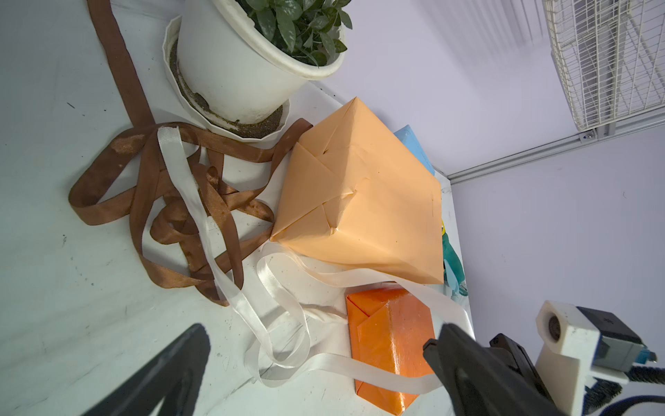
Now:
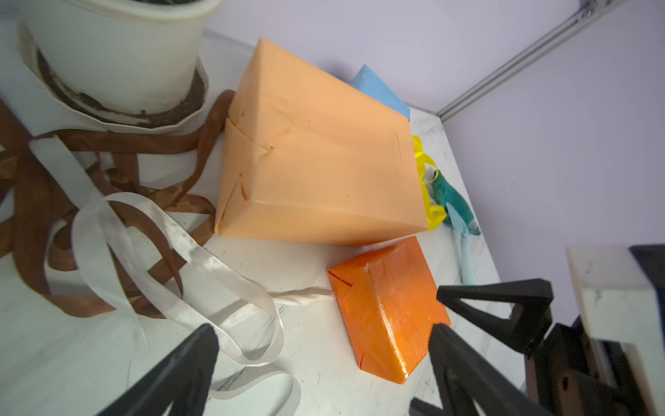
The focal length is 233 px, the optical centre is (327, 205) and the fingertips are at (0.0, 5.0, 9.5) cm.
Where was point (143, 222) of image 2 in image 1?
[222, 215]
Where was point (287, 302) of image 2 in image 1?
[312, 315]
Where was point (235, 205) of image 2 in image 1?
[308, 225]
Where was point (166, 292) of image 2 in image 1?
[229, 282]
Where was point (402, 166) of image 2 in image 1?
[432, 225]
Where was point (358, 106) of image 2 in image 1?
[410, 167]
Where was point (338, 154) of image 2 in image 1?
[394, 204]
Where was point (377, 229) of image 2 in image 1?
[404, 273]
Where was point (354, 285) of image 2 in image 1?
[371, 316]
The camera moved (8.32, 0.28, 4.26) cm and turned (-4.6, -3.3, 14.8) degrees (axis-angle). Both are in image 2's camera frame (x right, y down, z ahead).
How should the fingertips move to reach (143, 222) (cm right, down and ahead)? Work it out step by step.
In image 1: (222, 215)
Lens distortion: small
Corrected for the turn = (222, 215) rotated by (4.6, 3.3, -14.8) degrees = (242, 221)
Parallax in x = 242 − 143 = 99 px
Pixels from centre = 242 − 327 = -85 px
Depth = (focal length × move right − pixels from centre × move ahead) / parallax = (233 × 8.32 − (-85) × 4.26) / 99 = (1938.56 − (-362.1)) / 99 = 2300.66 / 99 = 23.2 cm
Right of the camera = (x − centre x) × depth / focal length = (143 − 327) × 23.2 / 233 = -18.3 cm
Down from the camera = (y − centre y) × depth / focal length = (222 − 205) × 23.2 / 233 = 1.7 cm
From the fingertips = (right, down, depth) − fingertips = (-18.3, 1.7, 23.2) − (0.0, 5.0, 9.5) = (-18.3, -3.3, 13.7) cm
Between the fingers? no
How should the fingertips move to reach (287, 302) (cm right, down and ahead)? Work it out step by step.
In image 1: (312, 315)
Lens distortion: small
Corrected for the turn = (312, 315) rotated by (4.6, 3.3, -14.8) degrees = (351, 292)
Parallax in x = 351 − 287 = 64 px
Pixels from centre = 351 − 327 = 24 px
Depth = (focal length × move right − pixels from centre × move ahead) / parallax = (233 × 8.32 − 24 × 4.26) / 64 = (1938.56 − 102.24) / 64 = 1836.32 / 64 = 28.7 cm
Right of the camera ≈ -4.9 cm
Down from the camera ≈ 11.2 cm
From the fingertips = (right, down, depth) − fingertips = (-4.9, 11.2, 28.7) − (0.0, 5.0, 9.5) = (-4.9, 6.2, 19.2) cm
Between the fingers? no
